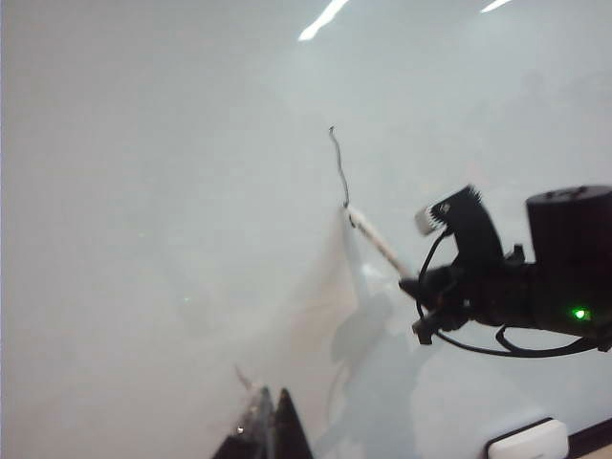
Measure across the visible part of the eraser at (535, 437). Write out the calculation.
True size ≈ 11.4 cm
Endpoints: (493, 437), (568, 437)
Size in pixels = 568 - 493 = 75 px
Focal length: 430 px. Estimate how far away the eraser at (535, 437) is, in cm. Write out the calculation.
Distance from the camera = focal length · true size / size in pixels = 430 · 11.4 / 75 = 65.4 cm
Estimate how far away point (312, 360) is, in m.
0.557
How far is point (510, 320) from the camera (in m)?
0.376
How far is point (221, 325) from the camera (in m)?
0.520
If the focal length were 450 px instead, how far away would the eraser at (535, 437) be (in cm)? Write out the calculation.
Distance from the camera = focal length · true size / size in pixels = 450 · 11.4 / 75 = 68.4 cm
